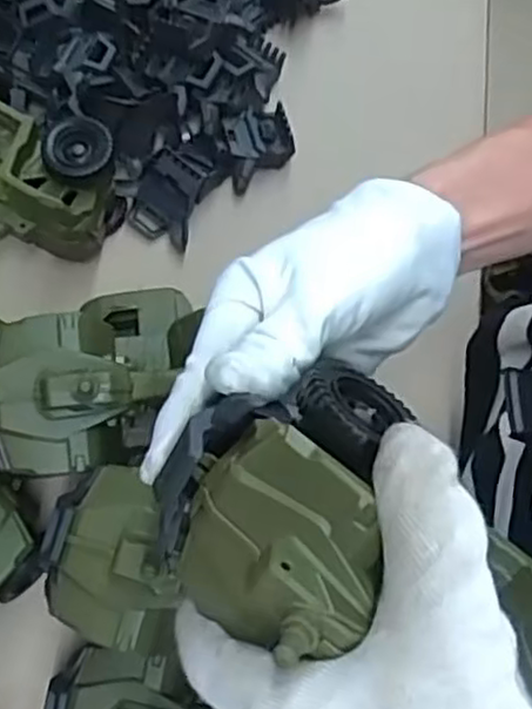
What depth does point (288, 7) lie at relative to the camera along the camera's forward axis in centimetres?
60.3

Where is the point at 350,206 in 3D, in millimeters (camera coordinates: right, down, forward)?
(33, -59, 316)

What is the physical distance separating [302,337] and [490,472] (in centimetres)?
16.1

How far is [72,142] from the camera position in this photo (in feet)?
1.60

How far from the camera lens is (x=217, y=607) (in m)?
0.26

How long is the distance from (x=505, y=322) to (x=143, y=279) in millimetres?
242

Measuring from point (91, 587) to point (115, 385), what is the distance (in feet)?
0.31

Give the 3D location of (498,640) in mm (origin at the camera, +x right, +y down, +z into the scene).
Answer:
(61, 75, 209)

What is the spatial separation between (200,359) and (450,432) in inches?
10.14

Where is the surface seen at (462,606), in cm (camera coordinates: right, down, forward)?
(5.1, 6.6, 21.0)

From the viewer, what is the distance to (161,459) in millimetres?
273

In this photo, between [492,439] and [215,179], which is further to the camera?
[215,179]

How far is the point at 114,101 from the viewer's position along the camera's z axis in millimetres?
529

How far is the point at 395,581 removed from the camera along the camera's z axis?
22.0cm

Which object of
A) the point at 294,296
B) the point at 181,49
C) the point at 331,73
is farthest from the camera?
the point at 331,73

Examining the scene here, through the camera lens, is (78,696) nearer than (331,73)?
Yes

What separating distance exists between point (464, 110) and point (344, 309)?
23.15 inches

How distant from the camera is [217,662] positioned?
0.24 m

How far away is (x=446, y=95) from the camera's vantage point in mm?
795

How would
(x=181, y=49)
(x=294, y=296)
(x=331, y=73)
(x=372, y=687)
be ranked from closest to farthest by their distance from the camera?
1. (x=372, y=687)
2. (x=294, y=296)
3. (x=181, y=49)
4. (x=331, y=73)

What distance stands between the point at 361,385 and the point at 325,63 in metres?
0.57

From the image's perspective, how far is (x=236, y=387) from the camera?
257 millimetres

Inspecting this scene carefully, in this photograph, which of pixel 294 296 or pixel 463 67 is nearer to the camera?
pixel 294 296
